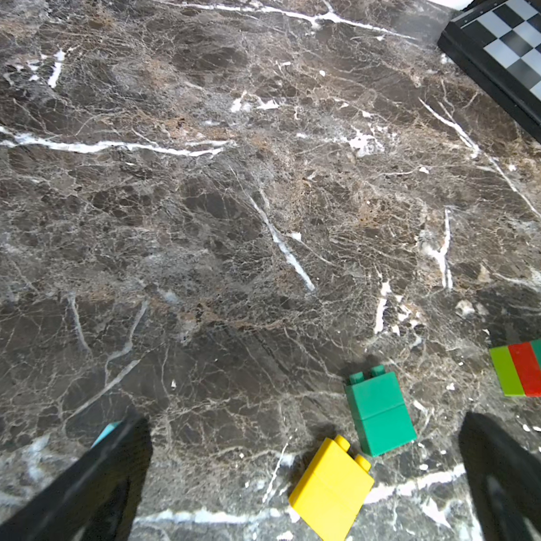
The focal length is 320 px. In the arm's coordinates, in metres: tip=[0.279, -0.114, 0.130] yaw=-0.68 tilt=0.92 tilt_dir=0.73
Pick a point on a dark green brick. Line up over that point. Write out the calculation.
Dark green brick: at (380, 412)
Where the gripper would land: (261, 417)
Offset right in the picture: about 0.071 m
Offset up in the picture: about 0.002 m
Picture right, in the arm's axes = (cos(yaw), sin(yaw)) = (cos(-0.68), sin(-0.68)) = (0.778, -0.629)
Picture up, in the arm's axes = (-sin(yaw), cos(yaw)) = (0.629, 0.778)
Move = offset right * picture right + offset up * picture up = 0.071 * (0.778, -0.629) + 0.002 * (0.629, 0.778) = (0.056, -0.043) m
Goal = tip + move = (0.279, -0.114) + (0.056, -0.043) = (0.335, -0.157) m
Length of the move = sqrt(0.056^2 + (-0.043)^2) = 0.071 m
Lined up already (within 0.02 m)? 0.071 >= 0.02, so no
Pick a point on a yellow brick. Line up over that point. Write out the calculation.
Yellow brick: at (330, 489)
Where the gripper would land: (261, 417)
Offset right in the picture: about 0.038 m
Offset up in the picture: about -0.034 m
Picture right, in the arm's axes = (cos(yaw), sin(yaw)) = (cos(-0.68), sin(-0.68)) = (0.778, -0.629)
Picture up, in the arm's axes = (-sin(yaw), cos(yaw)) = (0.629, 0.778)
Move = offset right * picture right + offset up * picture up = 0.038 * (0.778, -0.629) + (-0.034) * (0.629, 0.778) = (0.008, -0.050) m
Goal = tip + move = (0.279, -0.114) + (0.008, -0.050) = (0.287, -0.164) m
Length of the move = sqrt(0.008^2 + (-0.050)^2) = 0.051 m
Lined up already (within 0.02 m)? 0.051 >= 0.02, so no
